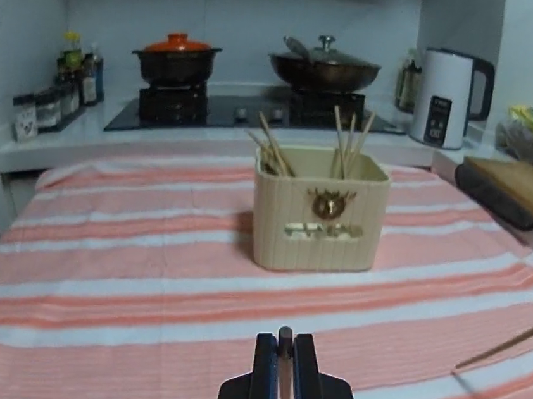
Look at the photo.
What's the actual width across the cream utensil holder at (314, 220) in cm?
15.9 cm
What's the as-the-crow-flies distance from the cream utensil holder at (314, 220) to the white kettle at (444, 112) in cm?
59.0 cm
